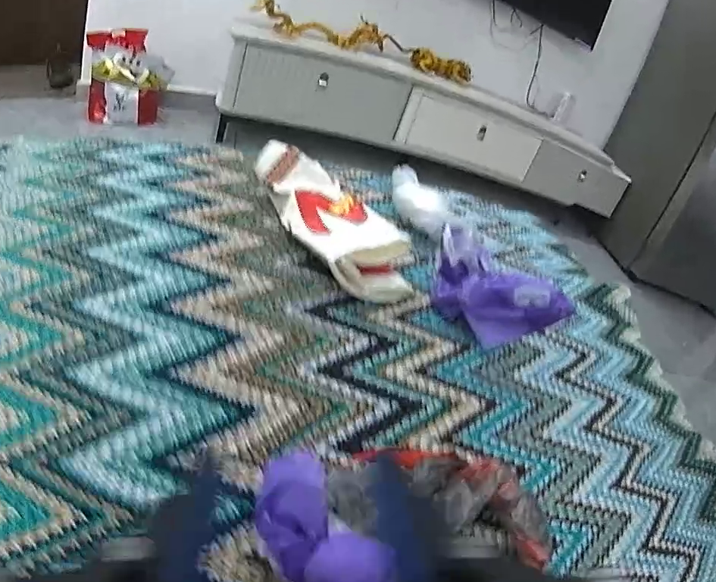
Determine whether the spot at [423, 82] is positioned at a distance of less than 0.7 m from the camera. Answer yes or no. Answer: no
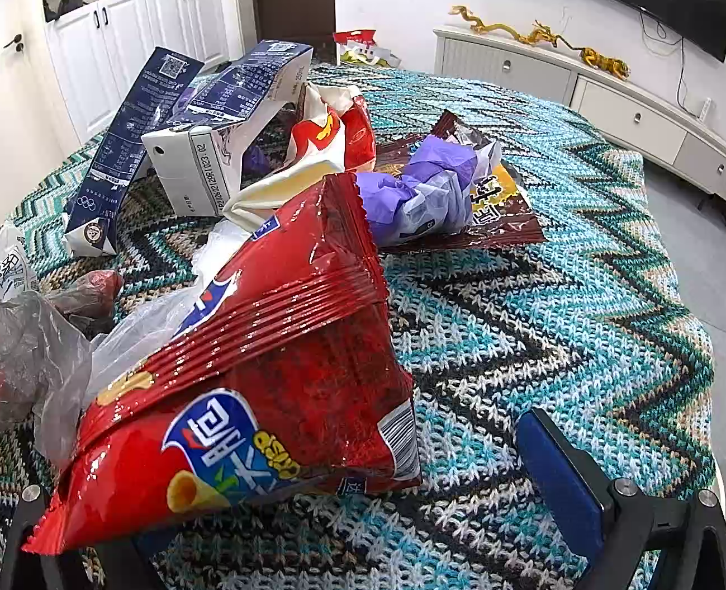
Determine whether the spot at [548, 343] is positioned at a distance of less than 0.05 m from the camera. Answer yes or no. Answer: no
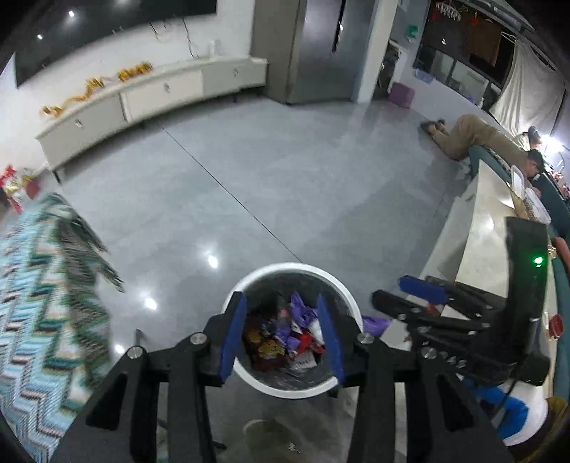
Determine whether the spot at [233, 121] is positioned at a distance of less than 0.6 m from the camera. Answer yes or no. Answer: no
